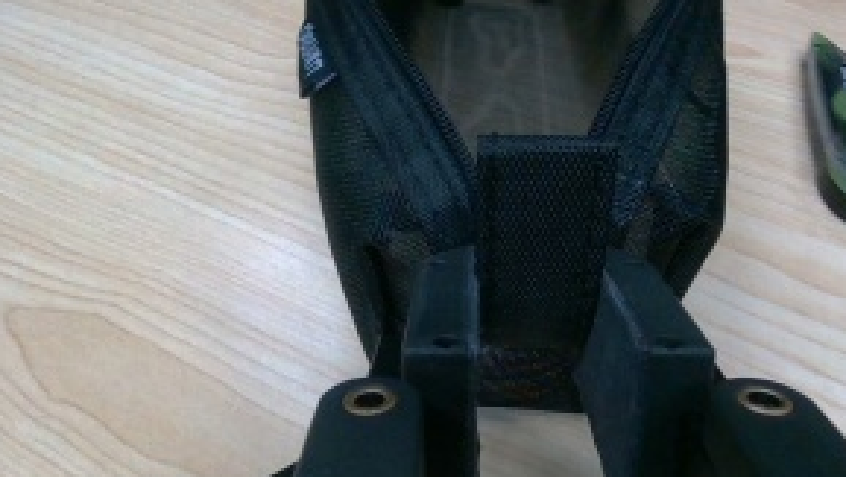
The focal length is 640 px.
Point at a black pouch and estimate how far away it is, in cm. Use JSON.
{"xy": [551, 59], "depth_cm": 24.0}
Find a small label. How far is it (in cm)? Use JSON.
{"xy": [314, 68], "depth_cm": 11.8}
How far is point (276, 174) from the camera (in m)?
0.201
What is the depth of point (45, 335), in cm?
16.1
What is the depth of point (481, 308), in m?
0.091
